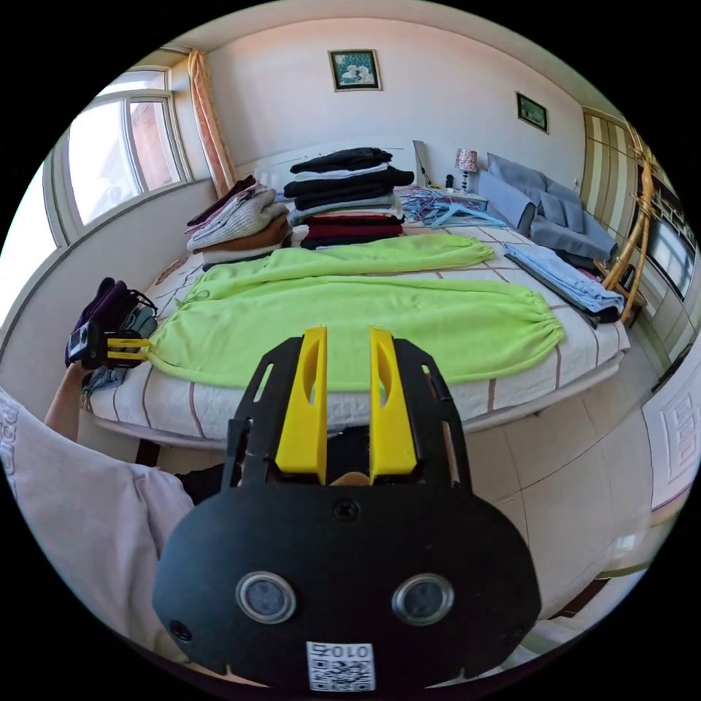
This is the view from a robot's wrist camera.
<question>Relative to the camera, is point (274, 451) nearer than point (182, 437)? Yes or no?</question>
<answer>Yes</answer>
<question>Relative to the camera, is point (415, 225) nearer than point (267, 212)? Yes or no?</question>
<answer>No</answer>
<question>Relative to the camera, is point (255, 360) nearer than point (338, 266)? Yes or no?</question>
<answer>Yes</answer>
